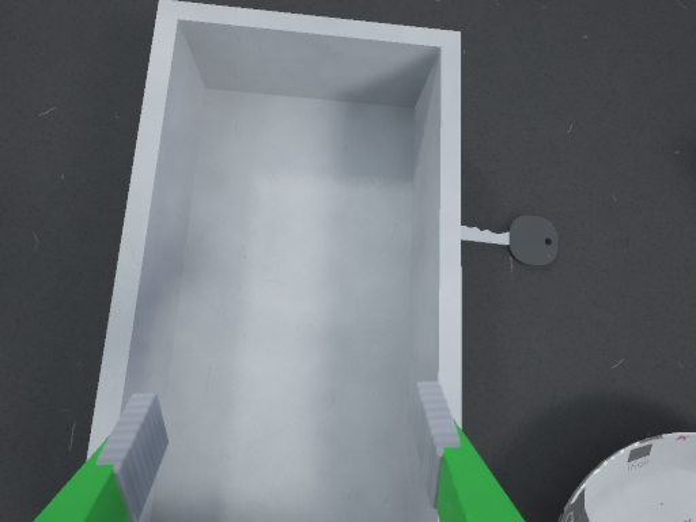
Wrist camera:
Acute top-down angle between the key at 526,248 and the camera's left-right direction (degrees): 5°
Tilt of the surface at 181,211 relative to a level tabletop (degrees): 90°
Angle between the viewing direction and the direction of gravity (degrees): 12°
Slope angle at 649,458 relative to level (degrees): 36°
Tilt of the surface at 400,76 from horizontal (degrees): 90°
